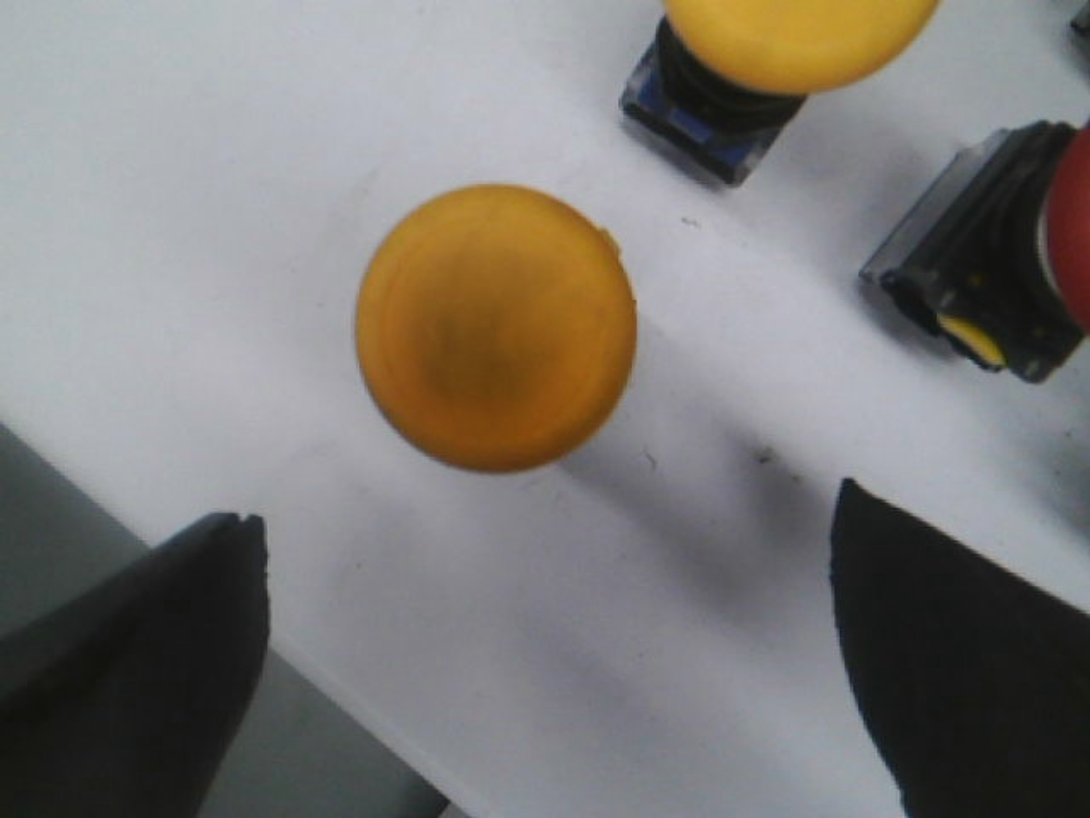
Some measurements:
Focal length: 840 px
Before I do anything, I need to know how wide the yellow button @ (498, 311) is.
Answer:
3.8 centimeters or so.
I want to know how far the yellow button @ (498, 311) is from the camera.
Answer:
Estimated at 11.1 centimeters.
